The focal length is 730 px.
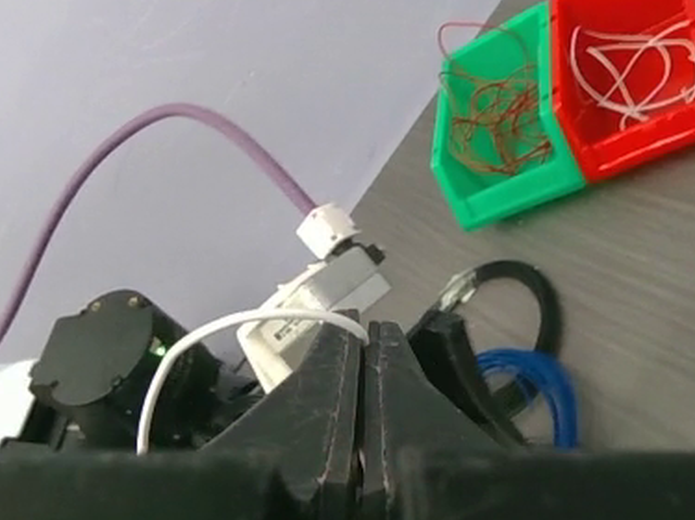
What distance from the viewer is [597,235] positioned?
22.21 inches

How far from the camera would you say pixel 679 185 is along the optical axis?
53.0cm

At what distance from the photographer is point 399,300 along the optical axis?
0.700 metres

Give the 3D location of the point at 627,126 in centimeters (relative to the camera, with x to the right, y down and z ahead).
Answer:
(23.0, -11.0, 58.4)

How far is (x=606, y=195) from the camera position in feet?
1.894

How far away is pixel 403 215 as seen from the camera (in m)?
0.763

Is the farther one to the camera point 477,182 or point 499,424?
point 477,182

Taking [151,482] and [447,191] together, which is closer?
[151,482]

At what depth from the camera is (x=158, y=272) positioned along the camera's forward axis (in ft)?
2.718

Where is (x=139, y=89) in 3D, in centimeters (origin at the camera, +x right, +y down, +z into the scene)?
(-21.5, -17.8, 75.9)

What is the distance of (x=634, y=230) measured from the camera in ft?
1.774

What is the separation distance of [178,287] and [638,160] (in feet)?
1.726

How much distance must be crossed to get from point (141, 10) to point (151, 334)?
0.527m

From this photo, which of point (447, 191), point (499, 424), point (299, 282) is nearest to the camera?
point (299, 282)

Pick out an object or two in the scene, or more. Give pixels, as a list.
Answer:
- white cable (221, 324)

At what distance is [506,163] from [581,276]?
15.6 centimetres

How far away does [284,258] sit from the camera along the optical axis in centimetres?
88.9
